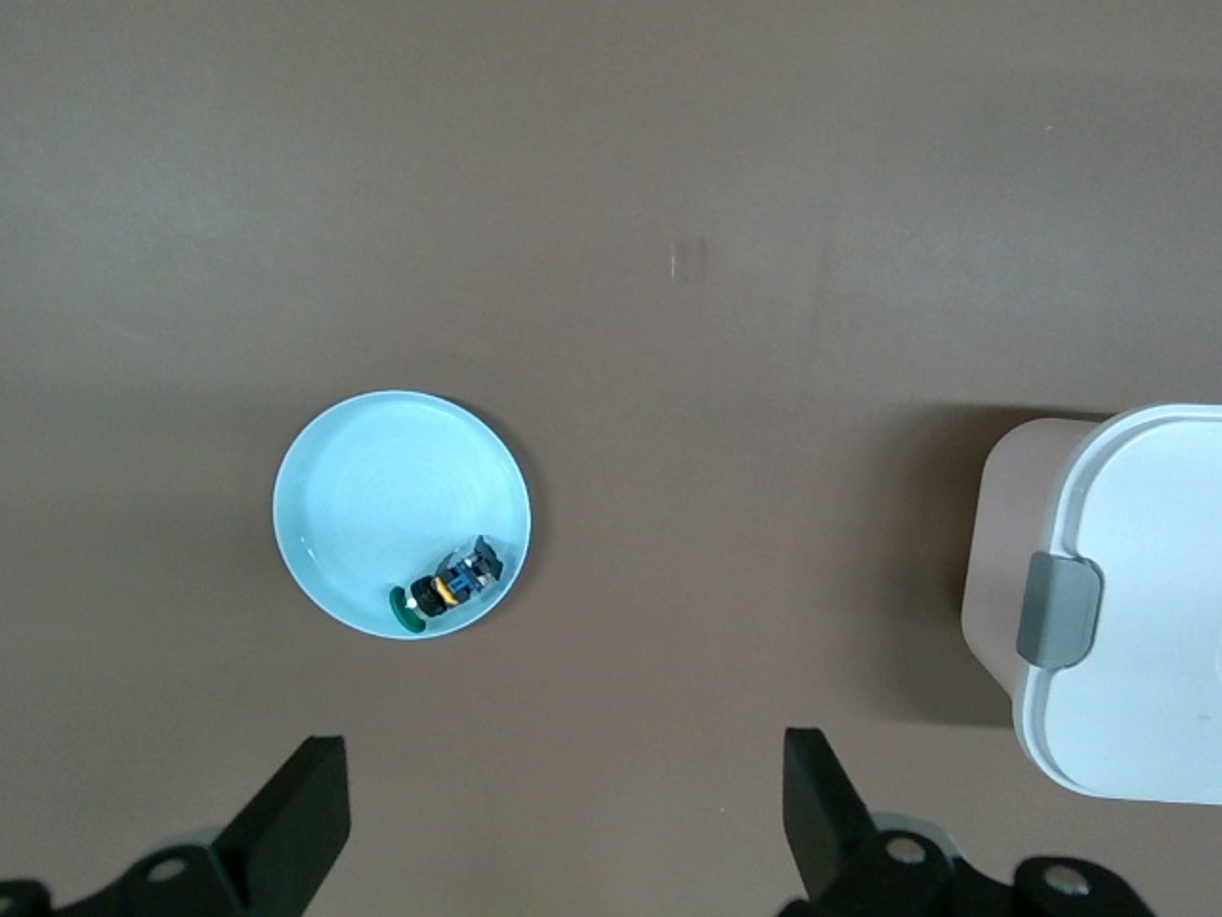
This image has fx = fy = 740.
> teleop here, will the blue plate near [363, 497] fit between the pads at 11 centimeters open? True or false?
False
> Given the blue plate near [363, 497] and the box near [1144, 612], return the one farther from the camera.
The blue plate
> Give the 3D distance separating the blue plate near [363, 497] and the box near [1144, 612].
50.2 centimeters
